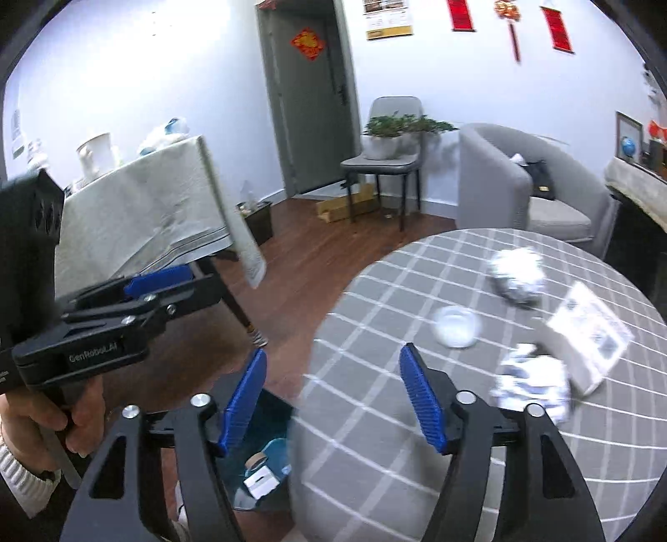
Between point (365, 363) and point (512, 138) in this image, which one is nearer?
point (365, 363)

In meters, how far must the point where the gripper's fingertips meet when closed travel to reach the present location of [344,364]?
0.063

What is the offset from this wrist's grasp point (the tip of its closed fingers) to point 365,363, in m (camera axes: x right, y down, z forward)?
(0.024, 0.025, 0.056)

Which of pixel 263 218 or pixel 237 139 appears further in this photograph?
pixel 237 139

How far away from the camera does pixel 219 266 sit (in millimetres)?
1431

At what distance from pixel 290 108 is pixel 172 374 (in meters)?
2.276

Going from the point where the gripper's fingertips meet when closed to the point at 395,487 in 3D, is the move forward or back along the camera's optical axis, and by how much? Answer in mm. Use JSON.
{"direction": "back", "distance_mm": 23}

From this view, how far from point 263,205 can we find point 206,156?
1066mm

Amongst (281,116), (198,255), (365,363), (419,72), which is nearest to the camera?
(365,363)

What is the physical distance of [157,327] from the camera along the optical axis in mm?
99

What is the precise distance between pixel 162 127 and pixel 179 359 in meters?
0.851

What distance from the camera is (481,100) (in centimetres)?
100.6

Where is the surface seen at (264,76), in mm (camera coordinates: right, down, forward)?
(-591, -1788, 1647)

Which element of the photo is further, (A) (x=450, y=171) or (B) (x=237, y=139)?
(B) (x=237, y=139)

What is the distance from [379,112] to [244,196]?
101.6 cm

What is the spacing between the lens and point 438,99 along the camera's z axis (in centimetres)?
115.7

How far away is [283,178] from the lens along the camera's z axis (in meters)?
2.259

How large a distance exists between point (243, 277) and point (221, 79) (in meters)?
1.559

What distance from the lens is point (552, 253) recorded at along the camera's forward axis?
26.3cm

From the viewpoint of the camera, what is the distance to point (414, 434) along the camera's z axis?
0.133 metres

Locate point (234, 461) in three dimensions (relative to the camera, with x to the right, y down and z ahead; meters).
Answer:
(-0.248, 0.458, 0.496)

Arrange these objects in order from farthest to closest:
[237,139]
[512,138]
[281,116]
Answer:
1. [281,116]
2. [237,139]
3. [512,138]

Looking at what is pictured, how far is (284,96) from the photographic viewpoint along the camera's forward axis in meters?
1.858

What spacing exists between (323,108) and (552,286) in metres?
2.612

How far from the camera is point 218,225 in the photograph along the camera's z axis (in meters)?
0.551

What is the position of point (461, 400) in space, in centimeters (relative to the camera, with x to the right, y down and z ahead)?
(4.3, 3.9, 7.0)

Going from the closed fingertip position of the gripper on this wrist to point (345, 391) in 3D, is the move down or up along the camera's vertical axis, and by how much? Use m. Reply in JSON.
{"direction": "down", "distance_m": 0.040}
